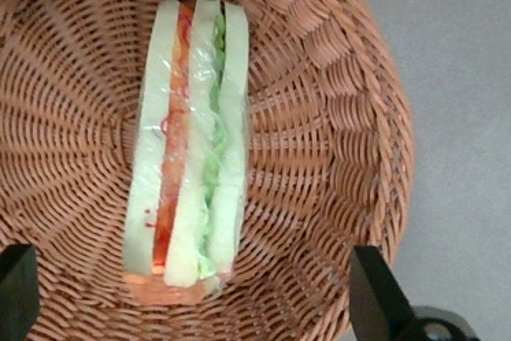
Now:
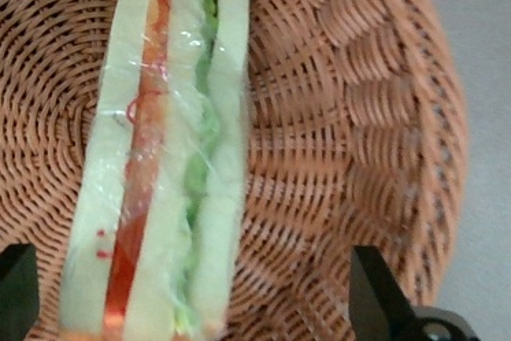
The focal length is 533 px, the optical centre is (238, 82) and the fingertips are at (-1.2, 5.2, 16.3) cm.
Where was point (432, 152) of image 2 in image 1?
[386, 151]
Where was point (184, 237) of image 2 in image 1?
[203, 214]
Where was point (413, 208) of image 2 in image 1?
[375, 193]
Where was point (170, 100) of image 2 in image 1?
[191, 117]
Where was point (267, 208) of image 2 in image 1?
[267, 195]
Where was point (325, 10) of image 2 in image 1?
[308, 41]
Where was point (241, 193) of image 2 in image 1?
[244, 183]
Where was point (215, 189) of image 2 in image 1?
[224, 181]
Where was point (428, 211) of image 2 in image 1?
[385, 195]
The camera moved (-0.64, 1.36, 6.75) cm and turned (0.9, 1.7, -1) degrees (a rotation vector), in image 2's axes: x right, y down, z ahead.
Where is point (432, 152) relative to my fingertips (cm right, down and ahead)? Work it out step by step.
Same point in image 1: (386, 151)
Lens distortion: small
Corrected for the turn = (386, 151) rotated by (-0.9, -1.7, 1) degrees = (368, 161)
Parallax in x = 368 - 432 = -64 px
Pixels from centre = 368 - 238 = 130 px
Depth = (focal length * move right - pixels from centre * move ahead) / parallax = (533 * (-0.64) - 130 * 6.75) / (-64) = (-341.12 - 877.5) / (-64) = -1218.62 / (-64) = 19.0 cm
Right of the camera = (x - centre x) * depth / focal length = (432 - 238) * 19.0 / 533 = 6.9 cm
Down from the camera = (y - centre y) * depth / focal length = (152 - 82) * 19.0 / 533 = 2.5 cm
Offset = (right, down, depth) - fingertips = (6.9, 2.5, 19.0) - (-1.2, 5.2, 16.3) = (8.1, -2.7, 2.7) cm
Between the fingers? no
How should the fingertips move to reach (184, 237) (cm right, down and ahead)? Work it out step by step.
Same point in image 1: (203, 214)
Lens distortion: small
Corrected for the turn = (203, 214) rotated by (-0.9, -1.7, 1) degrees = (185, 222)
Parallax in y = 222 - 237 = -15 px
Pixels from centre = 222 - 82 = 140 px
Depth = (focal length * move down - pixels from centre * move ahead) / parallax = (533 * 1.36 - 140 * 6.75) / (-15) = (724.88 - 945) / (-15) = -220.12 / (-15) = 14.7 cm
Right of the camera = (x - centre x) * depth / focal length = (184 - 238) * 14.7 / 533 = -1.5 cm
Down from the camera = (y - centre y) * depth / focal length = (237 - 82) * 14.7 / 533 = 4.3 cm
Offset = (right, down, depth) - fingertips = (-1.5, 4.3, 14.7) - (-1.2, 5.2, 16.3) = (-0.3, -0.9, -1.6) cm
Between the fingers? maybe
